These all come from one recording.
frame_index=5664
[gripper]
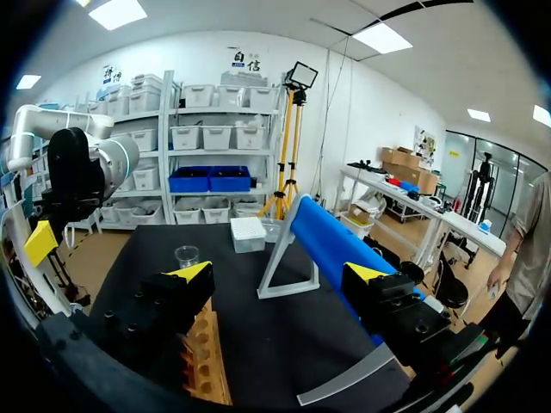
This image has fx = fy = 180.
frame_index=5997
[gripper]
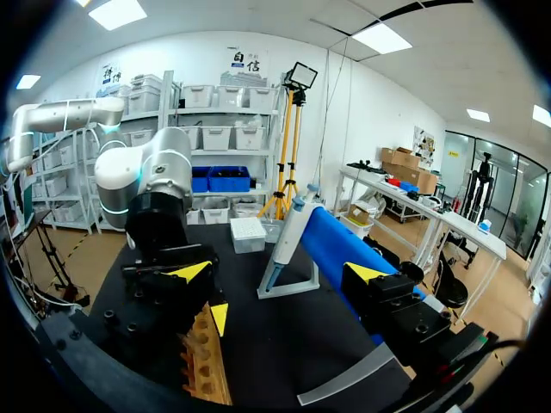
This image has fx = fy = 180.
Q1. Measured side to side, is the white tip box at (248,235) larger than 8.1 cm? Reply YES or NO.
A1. YES.

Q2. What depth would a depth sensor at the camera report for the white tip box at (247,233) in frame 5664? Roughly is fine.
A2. About 57 cm.

